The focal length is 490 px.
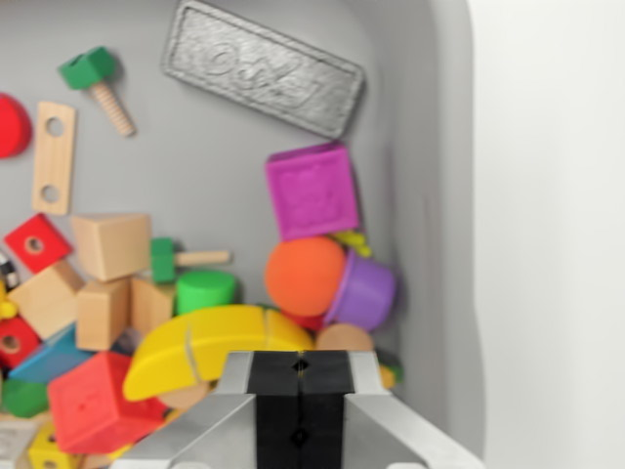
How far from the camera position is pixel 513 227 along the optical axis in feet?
1.318

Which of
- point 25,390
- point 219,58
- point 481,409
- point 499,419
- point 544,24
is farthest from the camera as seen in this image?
point 499,419

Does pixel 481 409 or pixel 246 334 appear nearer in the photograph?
pixel 481 409

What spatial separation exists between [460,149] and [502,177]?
0.147 meters

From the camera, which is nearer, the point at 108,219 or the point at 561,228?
the point at 108,219

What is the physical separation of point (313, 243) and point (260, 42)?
0.452 ft

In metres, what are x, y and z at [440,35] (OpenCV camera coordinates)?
(0.061, -0.100, 0.249)

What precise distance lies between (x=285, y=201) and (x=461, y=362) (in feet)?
0.493

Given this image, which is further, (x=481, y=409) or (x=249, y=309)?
(x=249, y=309)

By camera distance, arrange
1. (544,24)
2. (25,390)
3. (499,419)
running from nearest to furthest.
1. (544,24)
2. (25,390)
3. (499,419)

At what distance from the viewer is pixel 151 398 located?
39.4 cm

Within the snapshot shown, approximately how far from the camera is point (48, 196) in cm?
38.0

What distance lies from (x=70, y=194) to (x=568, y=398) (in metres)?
0.456

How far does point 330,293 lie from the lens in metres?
0.334

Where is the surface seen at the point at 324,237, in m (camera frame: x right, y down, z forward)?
(0.004, 0.001, 0.346)

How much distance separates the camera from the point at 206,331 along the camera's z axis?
1.113ft

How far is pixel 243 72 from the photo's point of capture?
0.332 m

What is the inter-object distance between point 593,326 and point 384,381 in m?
0.194

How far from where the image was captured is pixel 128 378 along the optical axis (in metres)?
0.341

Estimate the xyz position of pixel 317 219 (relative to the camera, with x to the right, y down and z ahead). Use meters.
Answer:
(-0.001, -0.011, 0.336)

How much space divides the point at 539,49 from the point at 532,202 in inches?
4.52

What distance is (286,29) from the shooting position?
343 millimetres

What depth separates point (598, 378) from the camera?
1.455 feet
